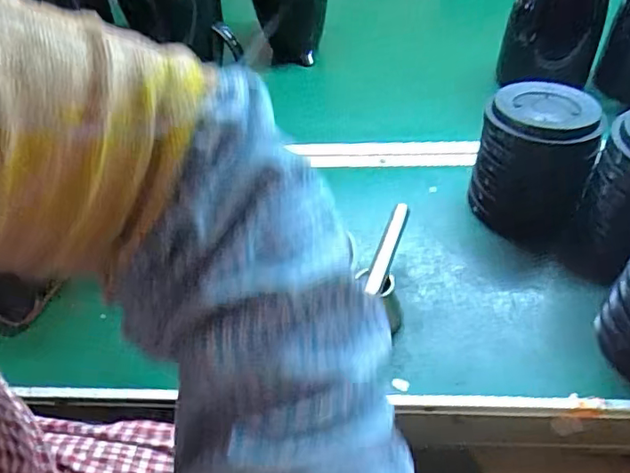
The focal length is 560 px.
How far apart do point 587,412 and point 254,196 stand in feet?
1.377

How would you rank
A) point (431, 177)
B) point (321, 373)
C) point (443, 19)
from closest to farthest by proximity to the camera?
point (321, 373) < point (431, 177) < point (443, 19)

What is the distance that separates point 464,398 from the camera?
1.656 ft

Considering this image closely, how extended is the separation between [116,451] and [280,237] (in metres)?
0.251

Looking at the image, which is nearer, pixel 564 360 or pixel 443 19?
pixel 564 360

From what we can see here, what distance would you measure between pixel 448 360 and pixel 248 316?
362mm

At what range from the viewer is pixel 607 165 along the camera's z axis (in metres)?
0.570

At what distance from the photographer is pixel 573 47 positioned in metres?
0.816

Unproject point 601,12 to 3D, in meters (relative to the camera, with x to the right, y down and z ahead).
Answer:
(0.409, -0.319, 0.791)

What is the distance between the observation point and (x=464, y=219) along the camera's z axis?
663 millimetres

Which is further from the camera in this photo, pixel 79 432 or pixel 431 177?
pixel 431 177

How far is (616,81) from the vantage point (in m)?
0.845

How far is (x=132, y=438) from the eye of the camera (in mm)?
411

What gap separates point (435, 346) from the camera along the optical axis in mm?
550

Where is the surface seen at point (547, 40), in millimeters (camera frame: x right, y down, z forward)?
(335, -282, 798)

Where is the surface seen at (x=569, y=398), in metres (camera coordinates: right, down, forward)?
(0.227, 0.145, 0.497)

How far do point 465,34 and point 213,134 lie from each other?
3.412 ft

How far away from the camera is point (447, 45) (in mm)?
1163

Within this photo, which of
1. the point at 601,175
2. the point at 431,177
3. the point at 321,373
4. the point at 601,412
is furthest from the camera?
the point at 431,177

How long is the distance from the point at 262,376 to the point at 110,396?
14.60 inches

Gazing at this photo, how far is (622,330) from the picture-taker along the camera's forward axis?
0.517 meters

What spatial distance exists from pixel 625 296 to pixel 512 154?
0.616 feet

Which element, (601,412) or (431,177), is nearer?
(601,412)
